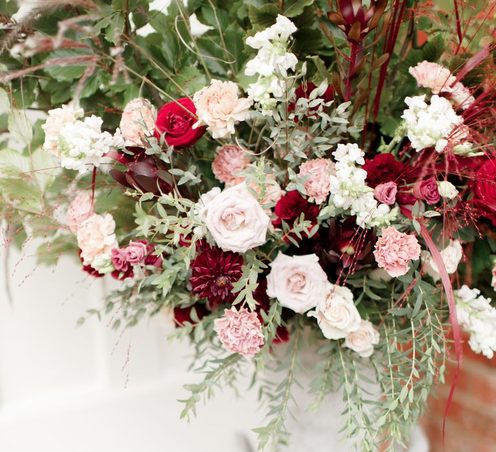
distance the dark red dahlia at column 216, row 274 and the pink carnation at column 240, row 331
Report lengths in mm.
About 78 mm, straight-line.
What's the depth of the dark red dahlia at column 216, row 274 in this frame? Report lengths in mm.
862 mm or so.
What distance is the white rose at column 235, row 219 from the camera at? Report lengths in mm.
It's 818 mm away.
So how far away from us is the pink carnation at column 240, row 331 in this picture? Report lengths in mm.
Depth: 872 mm.
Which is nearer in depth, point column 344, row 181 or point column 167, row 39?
Point column 344, row 181, I think.
